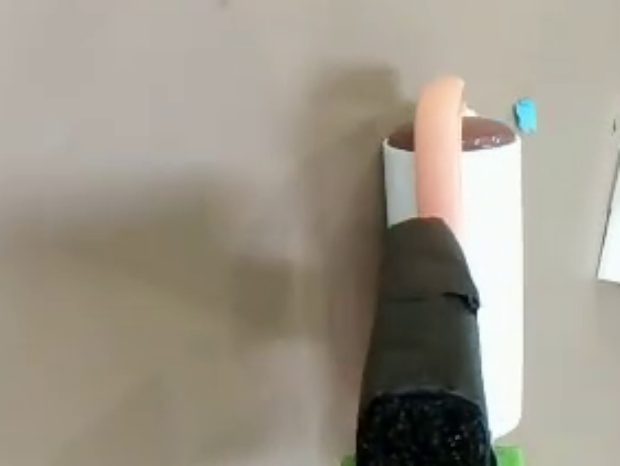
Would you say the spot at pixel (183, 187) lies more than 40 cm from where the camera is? No.
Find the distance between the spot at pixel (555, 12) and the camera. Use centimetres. 32.7 cm.
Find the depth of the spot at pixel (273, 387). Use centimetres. 24.0 cm.
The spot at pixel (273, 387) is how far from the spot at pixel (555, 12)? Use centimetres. 20.5 cm.
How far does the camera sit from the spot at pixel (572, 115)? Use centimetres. 35.2 cm.
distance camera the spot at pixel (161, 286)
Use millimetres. 206 mm.
